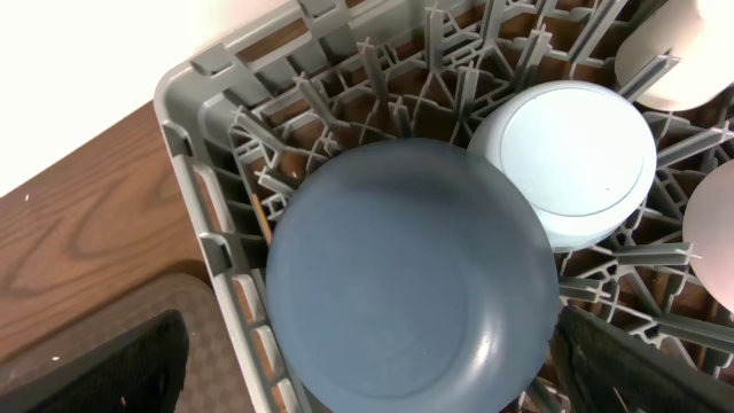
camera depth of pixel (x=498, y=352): 0.199 m.
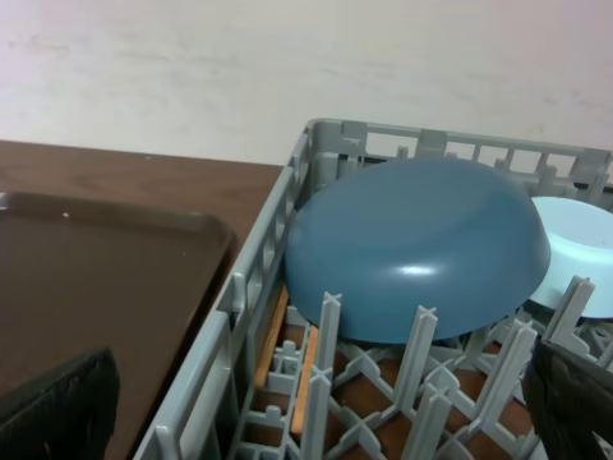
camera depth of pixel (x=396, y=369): 0.287 m.
